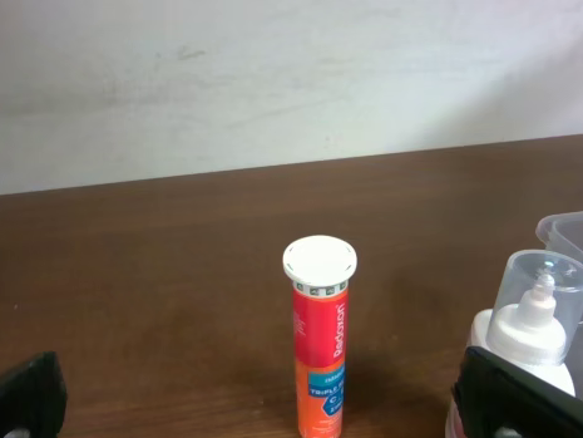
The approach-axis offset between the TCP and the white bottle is 7.6 cm.
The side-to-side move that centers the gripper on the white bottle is 11.9 cm right.
